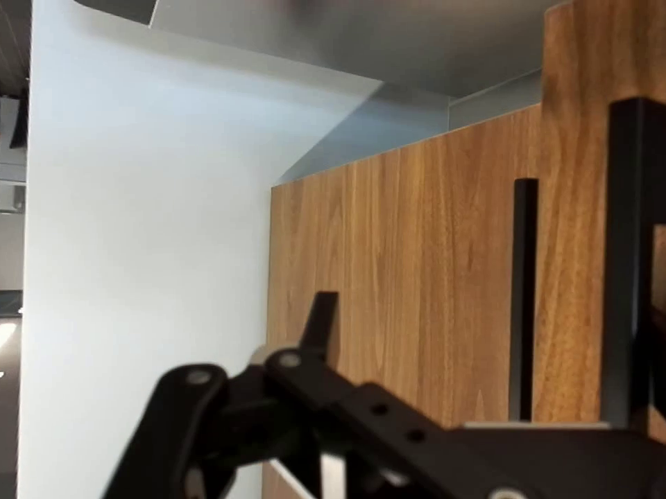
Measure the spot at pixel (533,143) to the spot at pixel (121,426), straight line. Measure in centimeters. 65.6 centimeters
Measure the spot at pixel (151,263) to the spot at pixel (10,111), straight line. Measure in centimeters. 611.1 centimeters
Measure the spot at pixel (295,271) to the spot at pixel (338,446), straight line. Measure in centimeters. 58.0 centimeters
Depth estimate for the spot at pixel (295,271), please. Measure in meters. 0.671 meters
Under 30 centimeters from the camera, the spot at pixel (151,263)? no
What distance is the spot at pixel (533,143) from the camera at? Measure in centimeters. 29.9 centimeters
